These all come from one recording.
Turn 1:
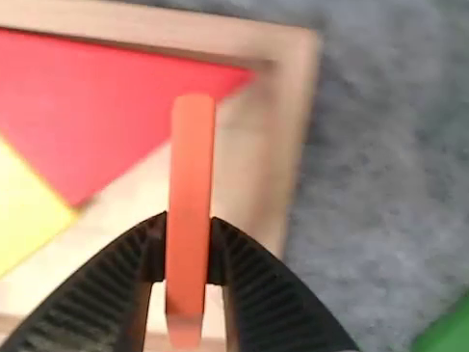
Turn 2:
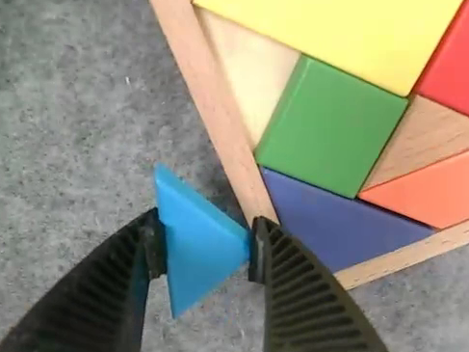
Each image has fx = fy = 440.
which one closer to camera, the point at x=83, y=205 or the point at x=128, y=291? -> point at x=128, y=291
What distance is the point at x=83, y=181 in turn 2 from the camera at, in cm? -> 14.1
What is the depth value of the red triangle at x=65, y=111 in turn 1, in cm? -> 11.9
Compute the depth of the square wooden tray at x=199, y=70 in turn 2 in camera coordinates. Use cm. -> 12.2
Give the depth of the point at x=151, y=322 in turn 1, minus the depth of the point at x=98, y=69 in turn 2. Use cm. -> 3.0
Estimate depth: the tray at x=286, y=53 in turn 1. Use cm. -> 12.0
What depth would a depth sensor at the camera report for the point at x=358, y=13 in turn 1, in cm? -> 12.6
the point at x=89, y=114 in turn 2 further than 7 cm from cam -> yes
